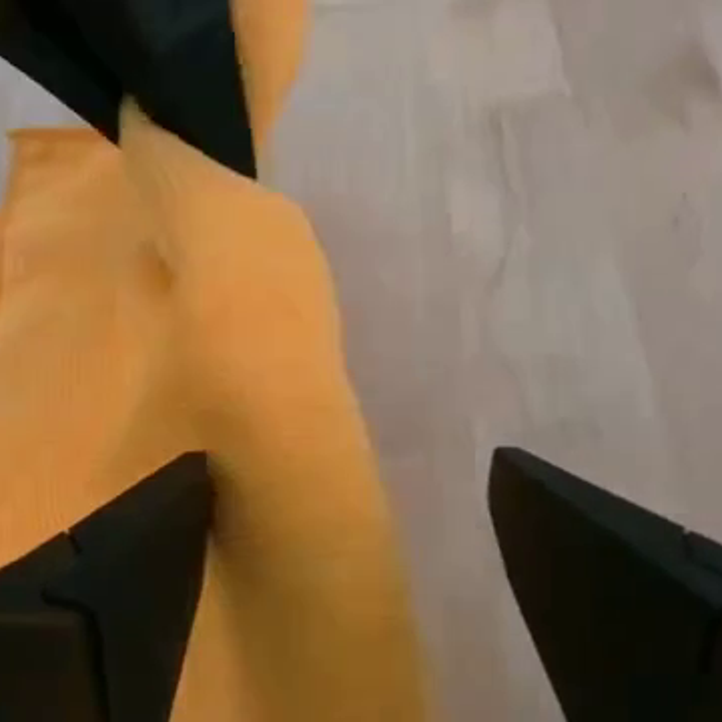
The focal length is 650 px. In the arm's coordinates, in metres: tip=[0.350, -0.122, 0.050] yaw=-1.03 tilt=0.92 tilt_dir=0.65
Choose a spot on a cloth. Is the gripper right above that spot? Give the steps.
Cloth: at (241, 402)
Where the gripper would land: (349, 476)
Gap right in the image ≈ -0.016 m
Gap up in the image ≈ 0.010 m
Image right, in the arm's axes = (cos(yaw), sin(yaw)) = (cos(-1.03), sin(-1.03)) = (0.515, -0.857)
Image up, in the arm's axes = (-sin(yaw), cos(yaw)) = (0.857, 0.515)
Move = gap right × image right + gap up × image up = -0.016 × (0.515, -0.857) + 0.010 × (0.857, 0.515) = (0.000, 0.019) m
New position = tip + move = (0.350, -0.122) + (0.000, 0.019) = (0.350, -0.103) m
Distance to move = √(0.000² + 0.019²) = 0.019 m
Lined up (within 0.02 m)? 0.019 < 0.02, so yes
